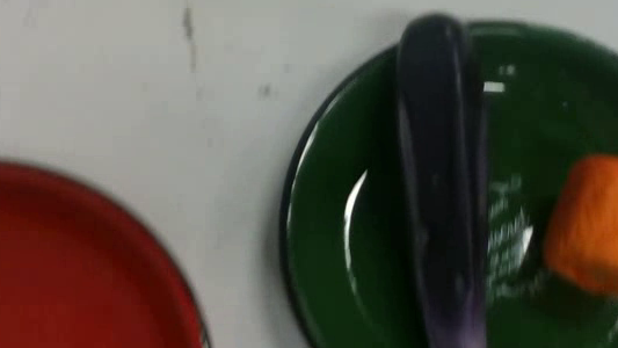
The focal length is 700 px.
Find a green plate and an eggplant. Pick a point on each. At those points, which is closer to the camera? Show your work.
Green plate: pixel (331, 261), depth ≈ 35.6 cm
Eggplant: pixel (446, 225), depth ≈ 31.5 cm
Compare the depths: 31.5 < 35.6
Answer: eggplant
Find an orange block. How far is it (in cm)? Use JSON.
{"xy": [617, 223], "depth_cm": 31.3}
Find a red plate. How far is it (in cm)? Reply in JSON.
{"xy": [75, 342], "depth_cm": 34.9}
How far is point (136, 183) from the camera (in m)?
0.377
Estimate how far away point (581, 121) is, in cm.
38.3
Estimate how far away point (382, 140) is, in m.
0.375
